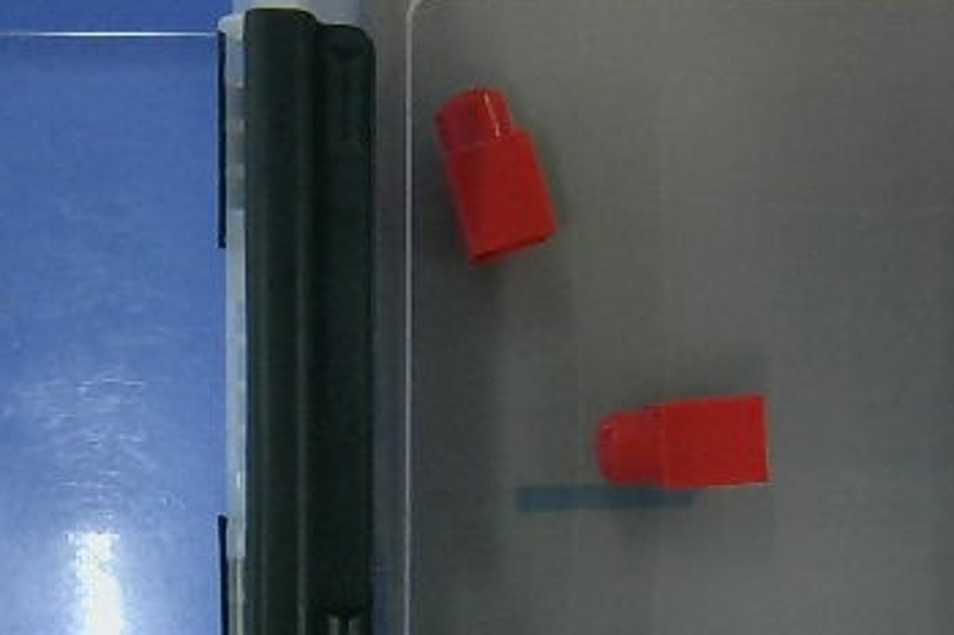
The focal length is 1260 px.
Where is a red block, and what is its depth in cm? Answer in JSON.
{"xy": [688, 442], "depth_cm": 44.8}
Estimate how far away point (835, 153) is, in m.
0.476
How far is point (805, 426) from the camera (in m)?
0.483
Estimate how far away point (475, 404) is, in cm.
47.9
